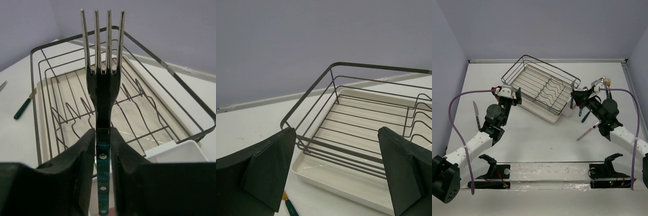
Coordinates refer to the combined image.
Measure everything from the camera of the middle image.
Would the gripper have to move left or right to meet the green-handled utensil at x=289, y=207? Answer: Left
